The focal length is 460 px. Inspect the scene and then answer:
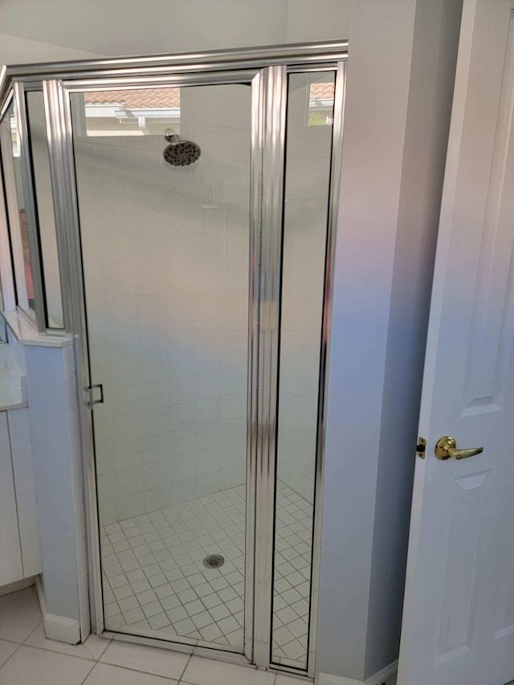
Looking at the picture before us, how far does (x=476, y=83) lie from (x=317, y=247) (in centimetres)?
52

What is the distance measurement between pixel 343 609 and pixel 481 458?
605 millimetres

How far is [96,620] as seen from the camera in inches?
64.7

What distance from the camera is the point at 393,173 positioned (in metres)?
1.08

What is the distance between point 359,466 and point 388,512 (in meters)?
0.18

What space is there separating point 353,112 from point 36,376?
47.2 inches

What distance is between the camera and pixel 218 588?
177 centimetres

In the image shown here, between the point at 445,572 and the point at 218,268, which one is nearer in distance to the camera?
the point at 445,572

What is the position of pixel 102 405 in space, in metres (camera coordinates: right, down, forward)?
(-0.59, 0.24, 1.75)

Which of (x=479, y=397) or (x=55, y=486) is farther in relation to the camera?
(x=55, y=486)

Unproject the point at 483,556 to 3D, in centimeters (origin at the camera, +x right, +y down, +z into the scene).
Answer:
(65, 62, 132)

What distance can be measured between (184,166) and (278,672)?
196 centimetres

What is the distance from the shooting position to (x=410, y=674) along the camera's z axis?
1.30m

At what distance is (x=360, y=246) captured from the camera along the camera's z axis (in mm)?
1133

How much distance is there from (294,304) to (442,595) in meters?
0.92

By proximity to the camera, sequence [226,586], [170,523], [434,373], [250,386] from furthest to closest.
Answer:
1. [170,523]
2. [226,586]
3. [250,386]
4. [434,373]

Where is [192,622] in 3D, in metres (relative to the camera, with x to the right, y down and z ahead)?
(-0.23, 1.01, 1.66)

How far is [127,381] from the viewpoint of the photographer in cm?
205

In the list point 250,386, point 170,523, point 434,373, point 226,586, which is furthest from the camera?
point 170,523

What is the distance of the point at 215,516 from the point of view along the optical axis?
206 centimetres

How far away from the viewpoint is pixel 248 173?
56.4 inches

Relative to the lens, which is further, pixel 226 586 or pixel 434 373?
pixel 226 586

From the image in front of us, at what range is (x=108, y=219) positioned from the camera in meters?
1.80
